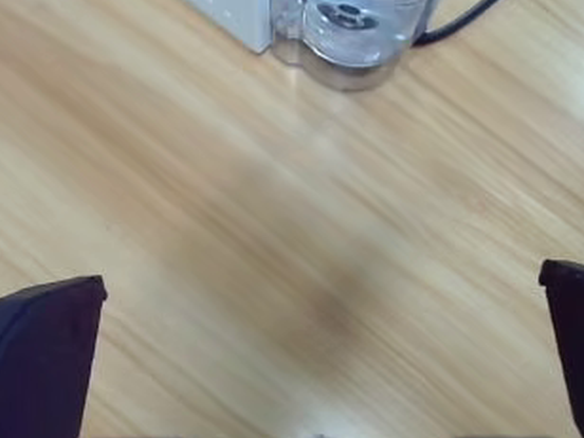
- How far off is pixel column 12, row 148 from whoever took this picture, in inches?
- Roughly 13.0 inches
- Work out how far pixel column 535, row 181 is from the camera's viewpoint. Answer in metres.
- Roughly 0.336 metres
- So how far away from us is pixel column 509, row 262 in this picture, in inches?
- Roughly 12.6 inches
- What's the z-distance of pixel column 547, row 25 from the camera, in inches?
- Roughly 14.5 inches
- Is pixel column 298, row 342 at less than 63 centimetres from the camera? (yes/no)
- Yes
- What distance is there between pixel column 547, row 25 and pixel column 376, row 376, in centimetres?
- Roughly 24.5 centimetres
